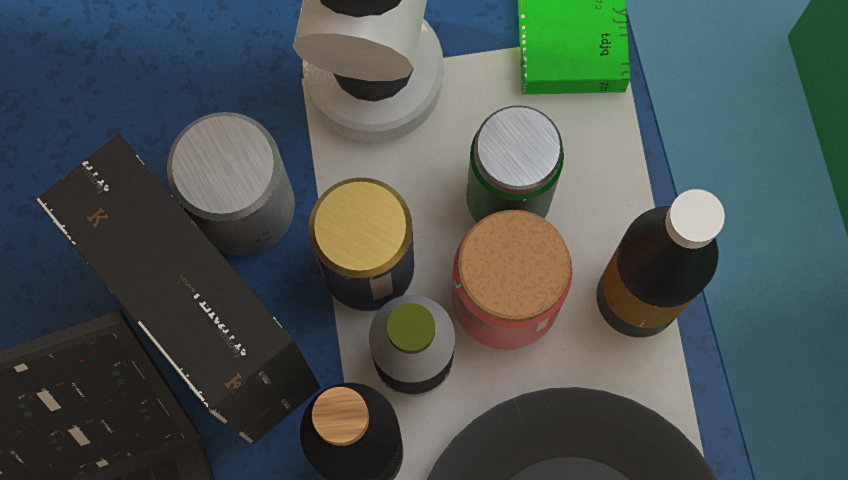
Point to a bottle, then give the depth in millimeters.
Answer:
(352, 434), 763 millimeters

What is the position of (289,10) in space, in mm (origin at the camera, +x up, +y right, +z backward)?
(172, -101, -1068)

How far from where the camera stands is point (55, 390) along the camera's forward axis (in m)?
0.861

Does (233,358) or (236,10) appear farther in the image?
(236,10)

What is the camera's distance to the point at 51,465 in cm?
94.3

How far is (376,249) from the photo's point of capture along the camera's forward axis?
899 millimetres

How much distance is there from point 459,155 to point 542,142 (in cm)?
14.0

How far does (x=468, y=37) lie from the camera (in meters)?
1.062

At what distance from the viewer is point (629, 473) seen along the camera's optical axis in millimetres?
981

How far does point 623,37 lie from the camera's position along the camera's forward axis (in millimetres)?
1030

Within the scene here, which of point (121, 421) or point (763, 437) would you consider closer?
point (121, 421)

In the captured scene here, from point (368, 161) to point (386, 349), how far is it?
18.6 cm

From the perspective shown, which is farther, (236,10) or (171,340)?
(236,10)

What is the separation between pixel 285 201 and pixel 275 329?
19.0 centimetres

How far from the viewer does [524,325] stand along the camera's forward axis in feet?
3.006

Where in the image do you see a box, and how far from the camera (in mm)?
(180, 290), 809 mm

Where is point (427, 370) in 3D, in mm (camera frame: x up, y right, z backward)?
(-83, 2, -910)

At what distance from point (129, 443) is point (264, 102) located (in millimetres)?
269

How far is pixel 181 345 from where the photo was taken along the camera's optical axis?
31.55 inches
